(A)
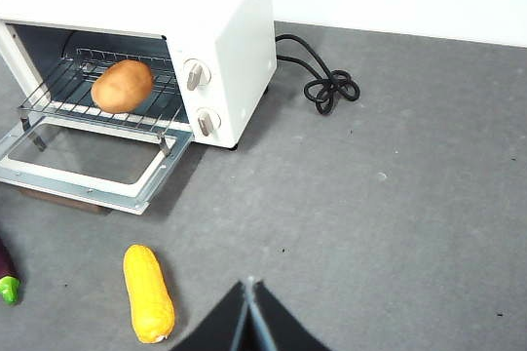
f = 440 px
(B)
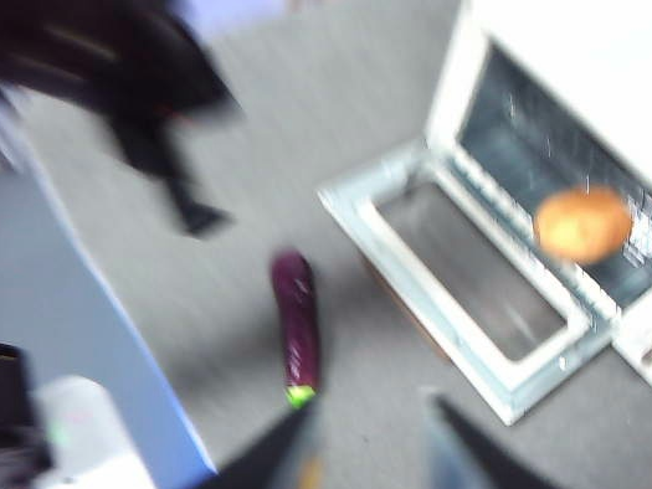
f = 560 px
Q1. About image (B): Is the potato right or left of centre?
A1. right

